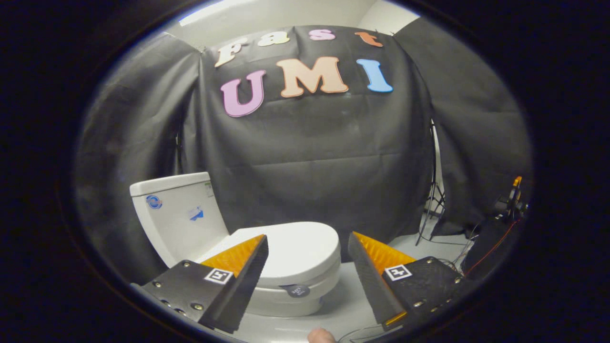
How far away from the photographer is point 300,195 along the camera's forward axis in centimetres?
73.8

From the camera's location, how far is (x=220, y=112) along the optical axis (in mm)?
692

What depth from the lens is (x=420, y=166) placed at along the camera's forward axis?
2.527 ft

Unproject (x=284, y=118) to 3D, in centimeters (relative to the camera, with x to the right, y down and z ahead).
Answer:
(-12.5, -33.7, 71.7)

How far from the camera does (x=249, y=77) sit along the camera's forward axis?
0.657m

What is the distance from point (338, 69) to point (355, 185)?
0.740m

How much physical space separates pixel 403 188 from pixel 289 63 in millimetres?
1028

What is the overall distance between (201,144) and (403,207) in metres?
1.234

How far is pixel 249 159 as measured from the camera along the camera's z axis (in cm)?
72.7

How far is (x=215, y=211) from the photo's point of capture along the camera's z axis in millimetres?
541

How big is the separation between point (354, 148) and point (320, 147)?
0.158 m

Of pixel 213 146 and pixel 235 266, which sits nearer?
pixel 235 266

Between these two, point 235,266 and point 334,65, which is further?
point 334,65

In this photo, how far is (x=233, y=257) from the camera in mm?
91

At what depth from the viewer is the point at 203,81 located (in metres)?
0.632

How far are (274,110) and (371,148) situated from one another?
529 mm

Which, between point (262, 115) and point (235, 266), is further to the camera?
point (262, 115)

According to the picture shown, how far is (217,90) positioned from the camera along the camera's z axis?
26.18 inches

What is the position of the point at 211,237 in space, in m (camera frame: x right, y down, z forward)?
(-0.374, 0.259, 0.471)

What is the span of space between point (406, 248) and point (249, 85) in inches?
56.45

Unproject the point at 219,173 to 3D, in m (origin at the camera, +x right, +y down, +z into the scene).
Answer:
(-0.489, -0.025, 0.746)
